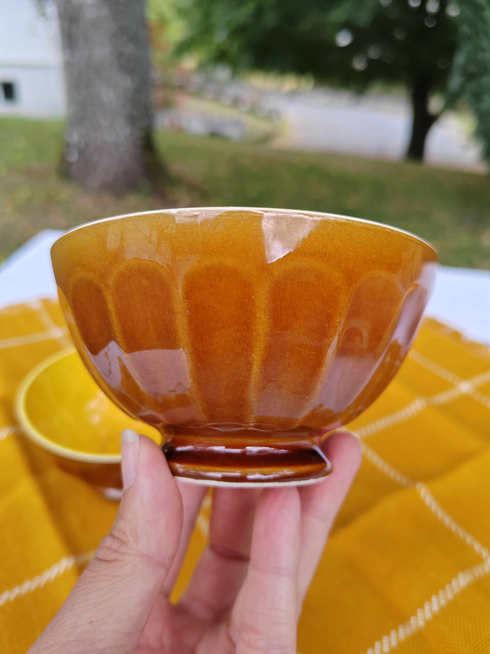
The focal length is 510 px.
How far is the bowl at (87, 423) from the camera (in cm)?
38.7
